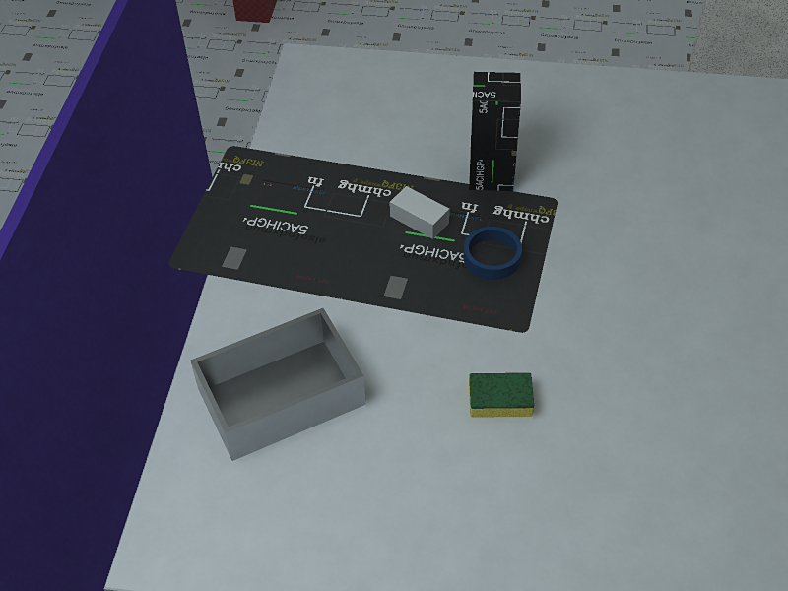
What's the depth of the bin at (277, 381) in this frame in centimetres? Say it as you would aloud. Answer: One hundred sixty-one centimetres
What's the depth of the block at (420, 212) in this frame in centimetres? Say it as you would aloud. Answer: One hundred seventy-eight centimetres
What's the depth of the box at (494, 130) in this frame in centimetres? Say it as you would aloud. Answer: One hundred seventy-five centimetres
